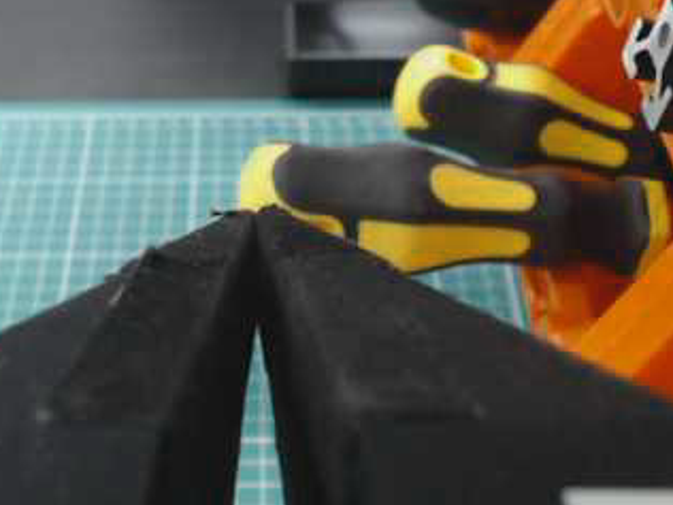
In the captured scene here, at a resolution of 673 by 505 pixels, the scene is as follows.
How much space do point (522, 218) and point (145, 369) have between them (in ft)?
0.73

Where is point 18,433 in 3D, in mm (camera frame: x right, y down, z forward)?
(-19, 11, 84)

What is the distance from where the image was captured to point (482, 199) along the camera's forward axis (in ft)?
1.01

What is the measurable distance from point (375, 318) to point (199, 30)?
535 mm

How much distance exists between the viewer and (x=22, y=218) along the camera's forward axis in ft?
1.73

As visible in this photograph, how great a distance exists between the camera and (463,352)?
9.8 cm

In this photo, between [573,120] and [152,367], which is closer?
[152,367]

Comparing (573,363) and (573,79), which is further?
(573,79)

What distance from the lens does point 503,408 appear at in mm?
87

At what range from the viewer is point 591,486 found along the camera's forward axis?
0.258 ft

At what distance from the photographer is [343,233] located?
0.30 m

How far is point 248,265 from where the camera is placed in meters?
0.14

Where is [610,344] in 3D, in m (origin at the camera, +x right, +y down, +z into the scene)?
(0.052, 0.017, 0.269)

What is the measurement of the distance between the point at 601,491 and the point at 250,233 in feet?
0.23

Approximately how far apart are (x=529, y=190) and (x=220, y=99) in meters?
0.29

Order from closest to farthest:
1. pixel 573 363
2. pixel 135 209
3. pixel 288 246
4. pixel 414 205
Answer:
pixel 573 363
pixel 288 246
pixel 414 205
pixel 135 209

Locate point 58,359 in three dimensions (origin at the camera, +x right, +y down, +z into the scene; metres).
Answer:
(-0.019, 0.008, 0.096)

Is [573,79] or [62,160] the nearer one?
[573,79]

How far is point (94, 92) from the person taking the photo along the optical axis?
59.1 centimetres

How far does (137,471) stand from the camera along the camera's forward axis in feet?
0.27

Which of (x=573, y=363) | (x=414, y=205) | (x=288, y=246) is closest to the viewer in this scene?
(x=573, y=363)

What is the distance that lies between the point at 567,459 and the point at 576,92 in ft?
0.88

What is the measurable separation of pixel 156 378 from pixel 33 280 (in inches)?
16.54
